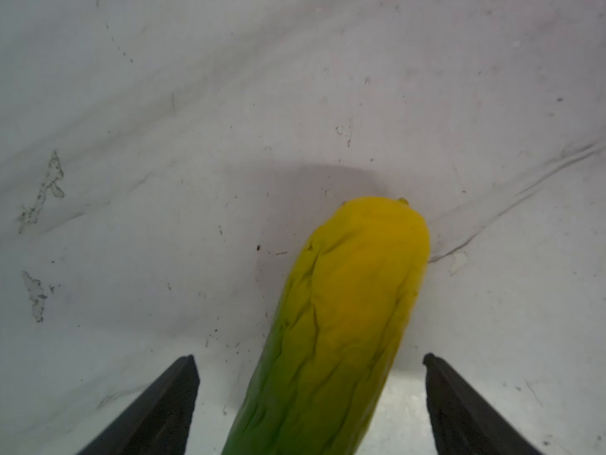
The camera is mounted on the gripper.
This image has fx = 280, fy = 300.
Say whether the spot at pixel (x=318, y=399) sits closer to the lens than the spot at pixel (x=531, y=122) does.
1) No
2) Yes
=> 2
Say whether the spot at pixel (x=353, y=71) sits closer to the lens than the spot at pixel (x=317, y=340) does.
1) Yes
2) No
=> 2
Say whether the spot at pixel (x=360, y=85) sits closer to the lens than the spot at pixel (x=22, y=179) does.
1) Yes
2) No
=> 1
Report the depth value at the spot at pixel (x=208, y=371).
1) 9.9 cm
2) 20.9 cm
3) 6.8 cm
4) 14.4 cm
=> 4
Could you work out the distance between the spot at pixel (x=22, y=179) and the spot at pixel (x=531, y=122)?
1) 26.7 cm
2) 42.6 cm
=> 1
